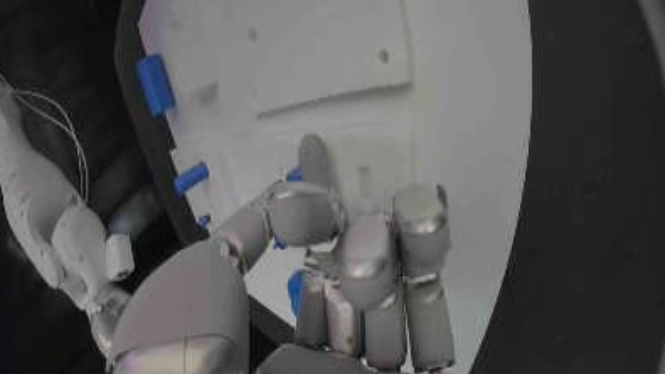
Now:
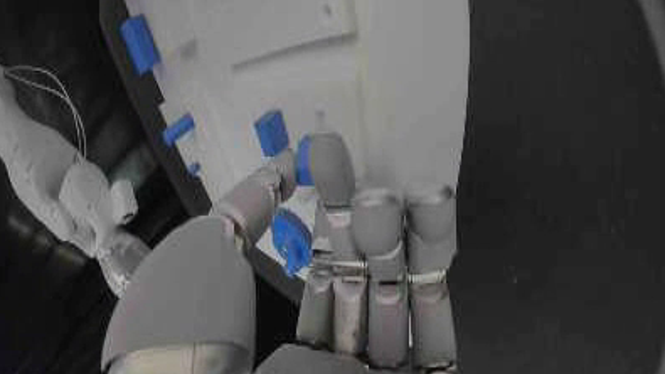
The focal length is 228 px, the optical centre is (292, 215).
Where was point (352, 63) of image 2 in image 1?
[402, 116]
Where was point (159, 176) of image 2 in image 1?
[163, 223]
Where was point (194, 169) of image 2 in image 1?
[204, 221]
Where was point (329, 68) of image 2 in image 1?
[375, 121]
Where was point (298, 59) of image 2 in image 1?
[339, 110]
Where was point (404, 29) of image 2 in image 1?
[462, 81]
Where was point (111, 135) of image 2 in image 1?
[117, 177]
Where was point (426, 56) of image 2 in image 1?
[483, 110]
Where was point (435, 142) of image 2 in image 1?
[487, 201]
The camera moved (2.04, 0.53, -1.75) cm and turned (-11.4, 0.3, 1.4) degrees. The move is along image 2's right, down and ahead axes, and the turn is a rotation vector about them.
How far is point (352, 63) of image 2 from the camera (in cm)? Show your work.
Match in image 1: (402, 116)
Lens distortion: too large to triangulate
Depth ~ 10.8 cm
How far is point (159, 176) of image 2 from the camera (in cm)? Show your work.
Match in image 1: (163, 223)
Lens distortion: too large to triangulate
Depth ~ 115.1 cm
